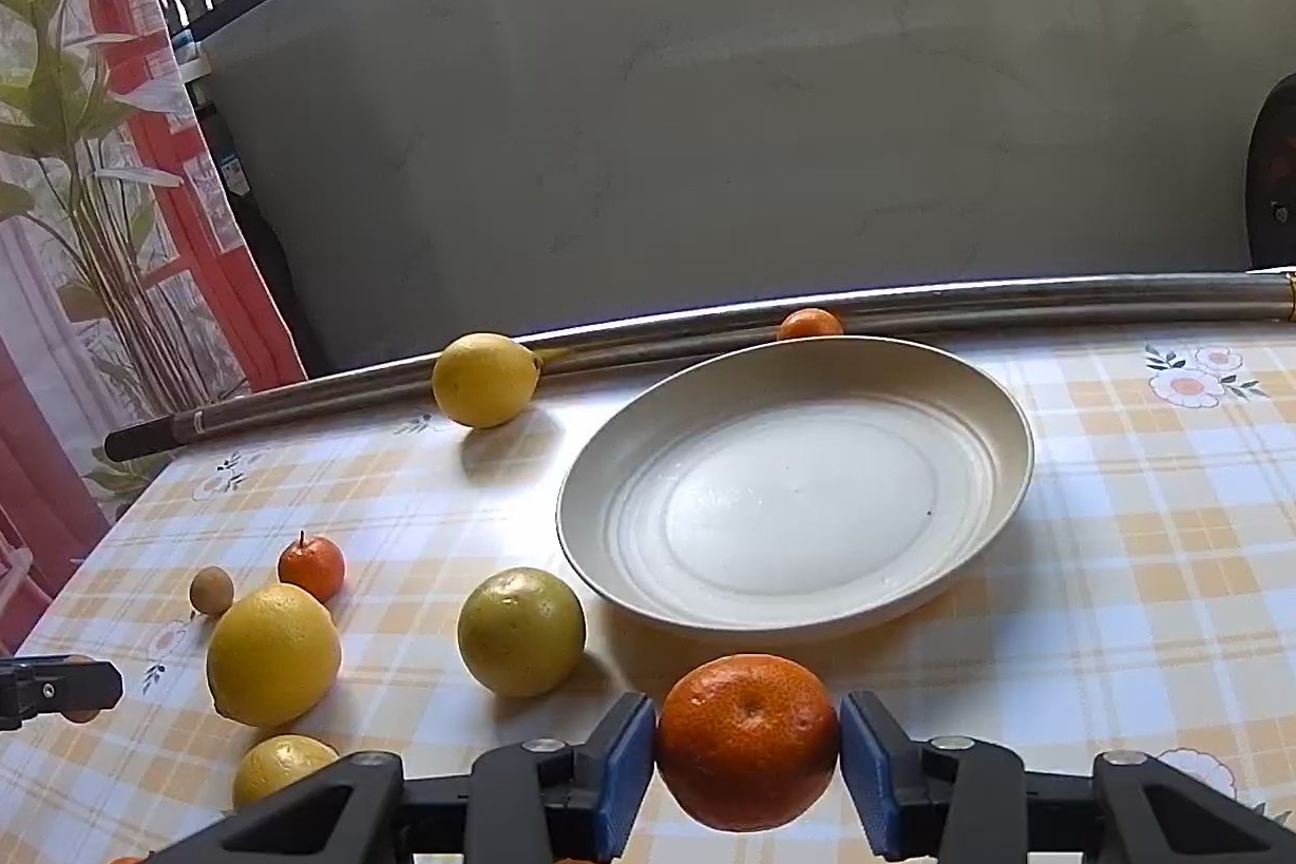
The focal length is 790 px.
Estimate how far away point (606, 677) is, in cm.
27.9
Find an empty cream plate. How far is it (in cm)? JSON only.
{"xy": [1001, 443], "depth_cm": 31.1}
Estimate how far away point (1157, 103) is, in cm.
110.3
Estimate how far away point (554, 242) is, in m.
1.451
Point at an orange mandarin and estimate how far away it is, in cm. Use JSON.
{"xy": [747, 741], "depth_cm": 12.4}
